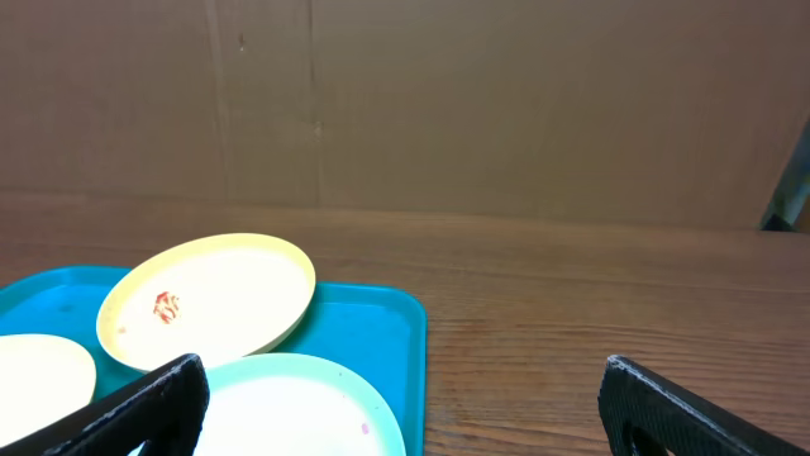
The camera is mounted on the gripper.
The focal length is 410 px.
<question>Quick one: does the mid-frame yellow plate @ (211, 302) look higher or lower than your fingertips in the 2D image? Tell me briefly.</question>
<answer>The mid-frame yellow plate @ (211, 302) is higher in the 2D image.</answer>
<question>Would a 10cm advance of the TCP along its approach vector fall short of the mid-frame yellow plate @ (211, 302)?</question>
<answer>Yep.</answer>
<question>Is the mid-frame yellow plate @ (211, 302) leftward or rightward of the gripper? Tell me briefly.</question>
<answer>left</answer>
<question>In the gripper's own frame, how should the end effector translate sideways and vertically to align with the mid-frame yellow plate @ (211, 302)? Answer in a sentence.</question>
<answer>Shift 18.6cm left and 16.1cm down.</answer>
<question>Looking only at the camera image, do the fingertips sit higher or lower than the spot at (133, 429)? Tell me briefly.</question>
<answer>In the camera image, the fingertips appear higher than the spot at (133, 429).</answer>
